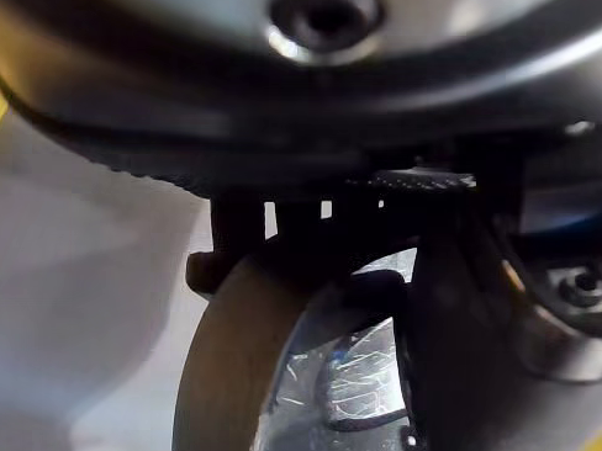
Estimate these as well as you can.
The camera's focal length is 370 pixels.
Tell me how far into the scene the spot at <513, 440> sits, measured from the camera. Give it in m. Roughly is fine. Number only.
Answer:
0.06
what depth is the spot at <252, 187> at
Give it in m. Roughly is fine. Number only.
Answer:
0.07
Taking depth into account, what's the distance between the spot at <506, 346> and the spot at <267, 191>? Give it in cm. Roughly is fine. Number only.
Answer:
5
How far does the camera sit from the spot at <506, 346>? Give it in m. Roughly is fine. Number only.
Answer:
0.05
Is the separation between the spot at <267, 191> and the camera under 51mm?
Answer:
No.
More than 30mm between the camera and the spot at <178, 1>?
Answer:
Yes.
